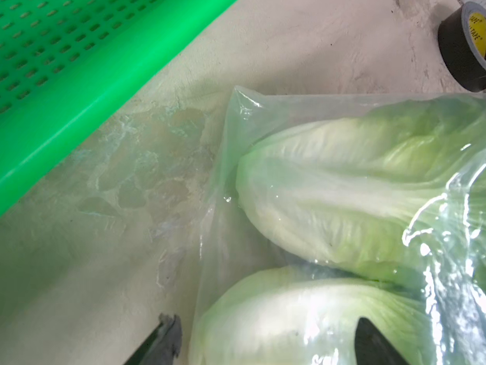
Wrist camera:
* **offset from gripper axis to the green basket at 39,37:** Left 0.135 m; up 0.089 m
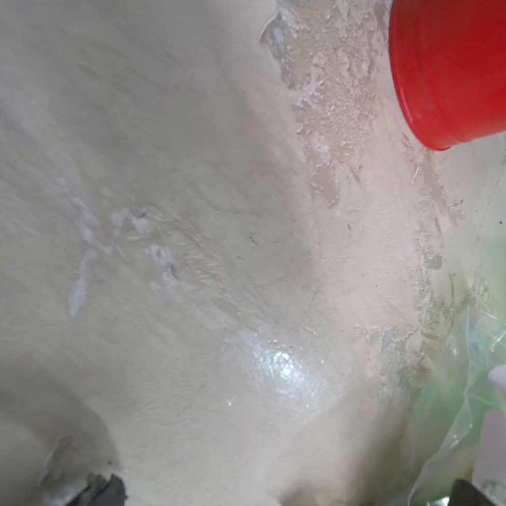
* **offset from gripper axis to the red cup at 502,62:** Right 0.098 m; up 0.105 m
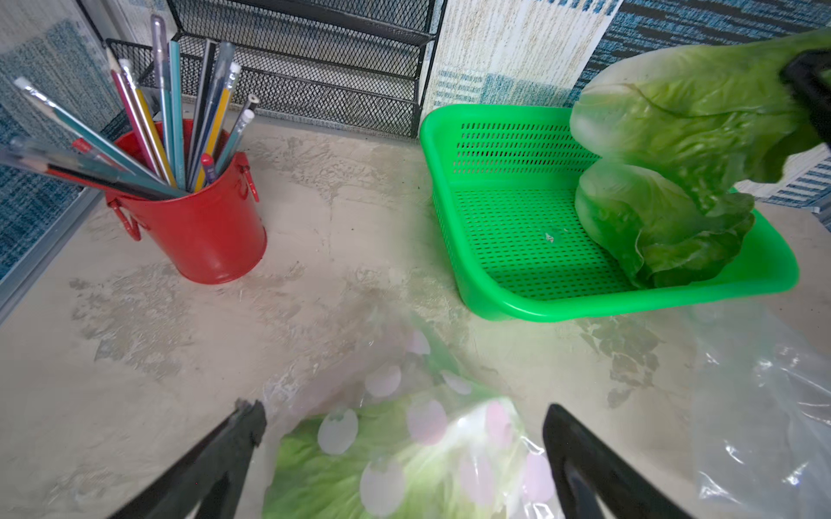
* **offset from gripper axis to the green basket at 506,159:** Right 0.146 m; up 0.013 m
